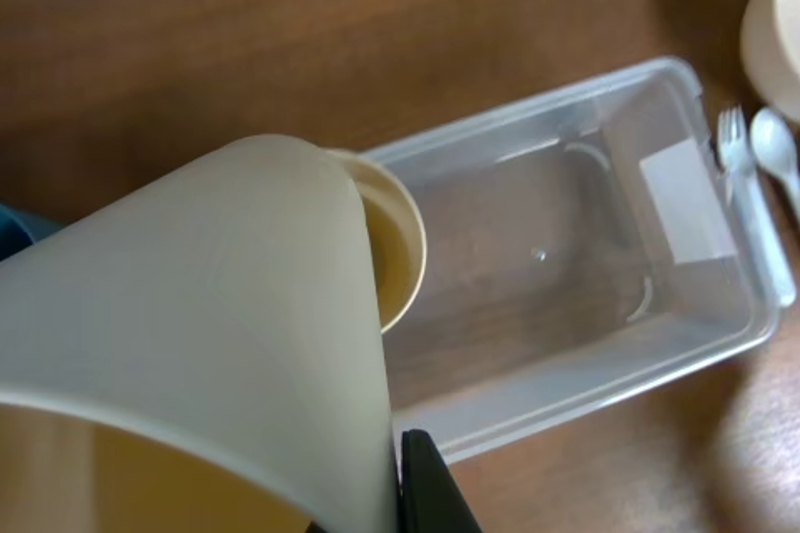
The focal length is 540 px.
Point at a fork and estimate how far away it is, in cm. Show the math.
Location: (734, 142)
Endpoints: (723, 113), (781, 306)
Size in the image = sqrt((781 - 723)^2 + (306 - 113)^2) = 202 px
Real size ≈ 16.1 cm
Depth = focal length * real size / size in the image = 540 * 16.1 / 202 = 43.0 cm
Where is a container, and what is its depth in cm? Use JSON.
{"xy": [595, 291], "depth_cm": 42.3}
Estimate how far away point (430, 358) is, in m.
0.41
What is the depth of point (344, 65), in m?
0.42
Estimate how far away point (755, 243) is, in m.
0.42
